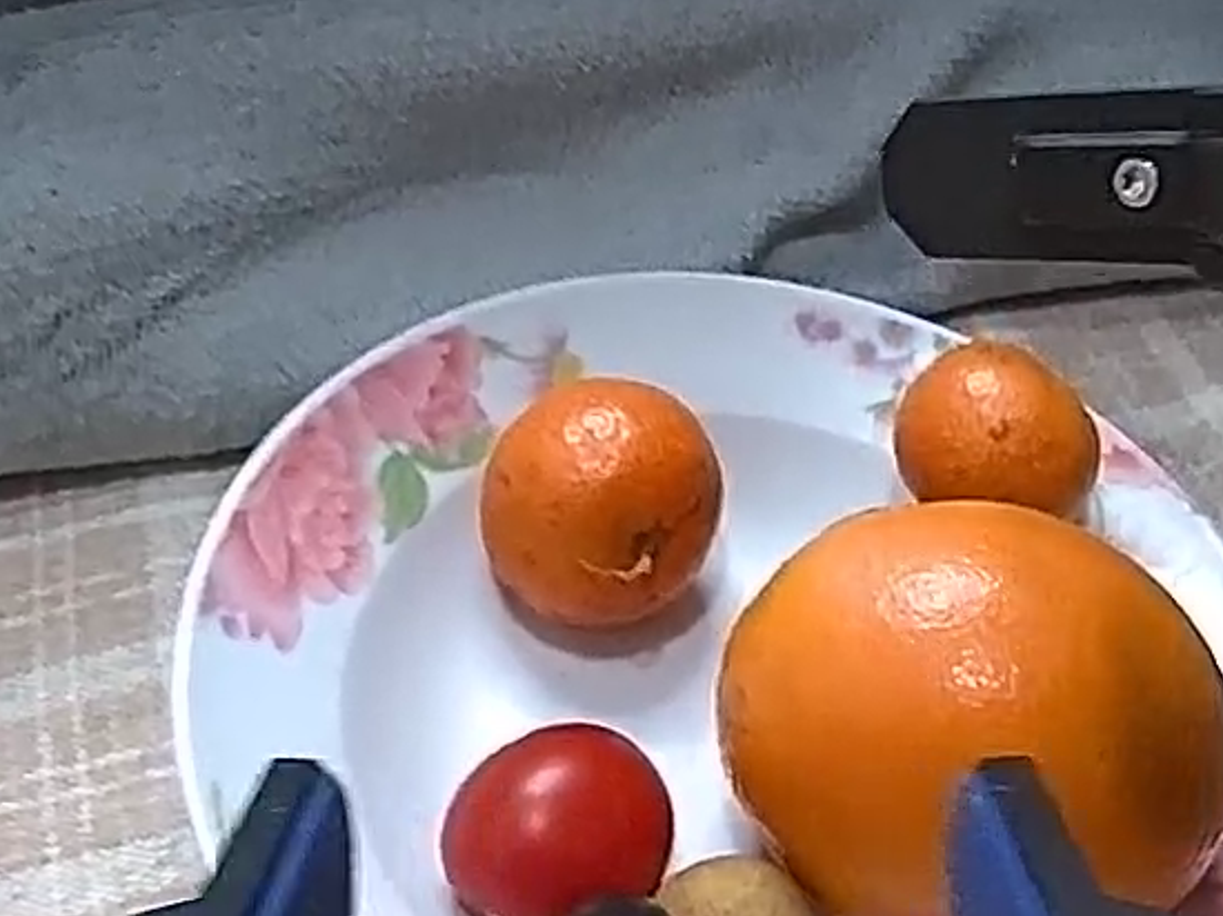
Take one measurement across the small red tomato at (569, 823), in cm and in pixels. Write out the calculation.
Actual span ≈ 3.3 cm
Edge pixels: (450, 882), (662, 778)
Span in the image = √((662 − 450)² + (882 − 778)²) = 236 px
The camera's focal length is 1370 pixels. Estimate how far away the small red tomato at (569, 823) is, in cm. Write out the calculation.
Depth = focal length × actual span ÷ span in the image = 1370 × 3.3 ÷ 236 = 19.2 cm
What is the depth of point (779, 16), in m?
0.281
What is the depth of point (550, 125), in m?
0.270
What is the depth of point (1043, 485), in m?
0.221
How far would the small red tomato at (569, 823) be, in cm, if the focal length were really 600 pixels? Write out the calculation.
Depth = focal length × actual span ÷ span in the image = 600 × 3.3 ÷ 236 = 8.4 cm
